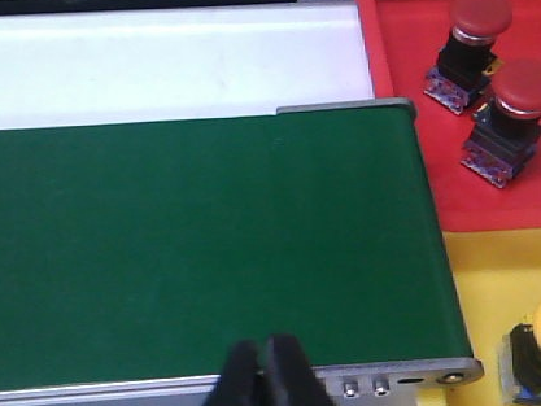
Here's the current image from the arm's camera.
Using clock directions with 12 straight ahead, is the red button at 524,83 nearer 9 o'clock or 3 o'clock for someone behind the camera facing the same way?
3 o'clock
Would a line sliding down from the top of the photo reach the red cap at 480,14 before the red button at 524,83?
yes
